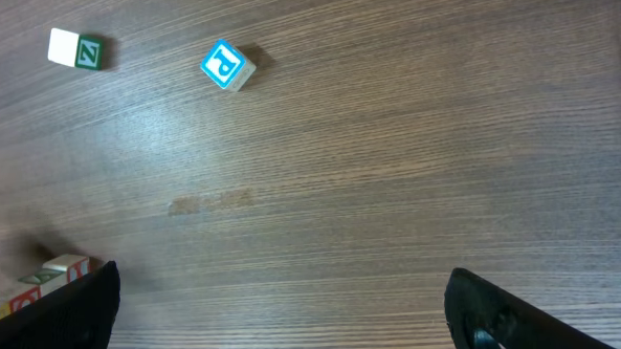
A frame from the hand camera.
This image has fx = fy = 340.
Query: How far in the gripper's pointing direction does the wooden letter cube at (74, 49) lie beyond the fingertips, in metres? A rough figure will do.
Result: 0.25 m
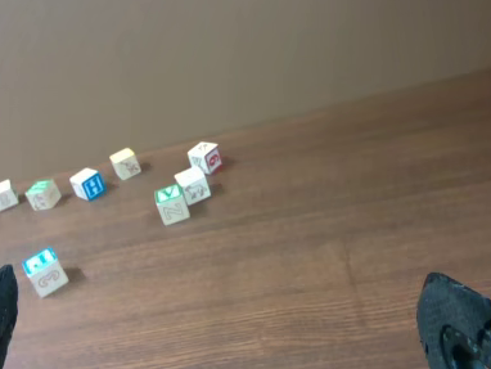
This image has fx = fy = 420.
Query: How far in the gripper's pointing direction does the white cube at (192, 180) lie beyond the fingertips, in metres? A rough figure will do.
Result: 0.34 m
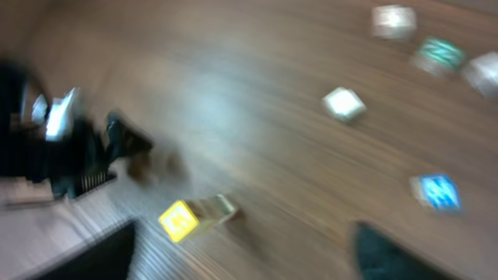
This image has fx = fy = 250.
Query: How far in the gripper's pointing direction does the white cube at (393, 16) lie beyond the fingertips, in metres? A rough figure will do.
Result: 0.32 m
